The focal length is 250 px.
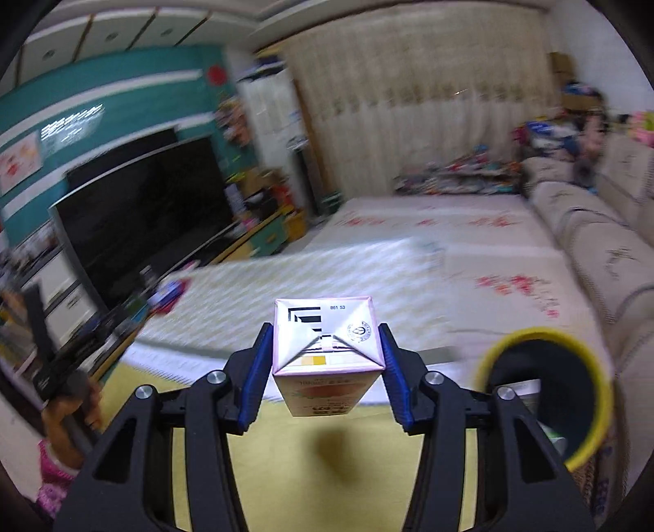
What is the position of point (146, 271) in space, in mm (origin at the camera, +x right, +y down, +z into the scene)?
(-1088, 21, 1246)

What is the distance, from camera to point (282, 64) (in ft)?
6.51

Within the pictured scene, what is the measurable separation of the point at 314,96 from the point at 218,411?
122.56 inches

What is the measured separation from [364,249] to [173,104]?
231.7 cm

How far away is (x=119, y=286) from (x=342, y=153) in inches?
102.18

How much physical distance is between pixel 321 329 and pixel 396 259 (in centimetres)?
34.5

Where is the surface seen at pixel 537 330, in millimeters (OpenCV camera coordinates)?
(318, 94, 269)

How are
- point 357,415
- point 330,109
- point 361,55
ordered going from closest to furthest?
point 357,415 → point 361,55 → point 330,109

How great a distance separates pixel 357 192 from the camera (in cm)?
292.2

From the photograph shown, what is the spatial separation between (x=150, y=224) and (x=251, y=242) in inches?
32.38

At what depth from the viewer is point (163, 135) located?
149.5 centimetres

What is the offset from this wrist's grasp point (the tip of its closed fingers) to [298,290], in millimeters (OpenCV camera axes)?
(-49, 4, 313)

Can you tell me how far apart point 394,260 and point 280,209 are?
2.04m

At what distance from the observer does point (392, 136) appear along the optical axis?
244.7 centimetres

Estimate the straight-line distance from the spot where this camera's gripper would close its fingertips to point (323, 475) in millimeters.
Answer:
164

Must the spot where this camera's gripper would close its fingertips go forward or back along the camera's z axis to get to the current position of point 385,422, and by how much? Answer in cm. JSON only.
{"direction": "forward", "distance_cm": 8.2}

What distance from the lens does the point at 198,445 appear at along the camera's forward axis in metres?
0.04

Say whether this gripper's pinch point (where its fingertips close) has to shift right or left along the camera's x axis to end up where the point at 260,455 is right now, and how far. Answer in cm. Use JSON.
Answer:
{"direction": "left", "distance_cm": 6.8}

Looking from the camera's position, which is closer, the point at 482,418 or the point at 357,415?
the point at 482,418

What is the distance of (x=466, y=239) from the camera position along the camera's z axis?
1.41 m

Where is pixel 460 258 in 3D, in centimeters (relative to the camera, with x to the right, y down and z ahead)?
(75.7, -5.1, 126.6)

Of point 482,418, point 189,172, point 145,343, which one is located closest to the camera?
point 482,418

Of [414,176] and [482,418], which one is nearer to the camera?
[482,418]

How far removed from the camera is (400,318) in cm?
32.6

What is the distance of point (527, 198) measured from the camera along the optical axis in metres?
1.61

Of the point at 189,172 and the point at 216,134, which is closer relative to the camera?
the point at 189,172

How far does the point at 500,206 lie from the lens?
168.1cm
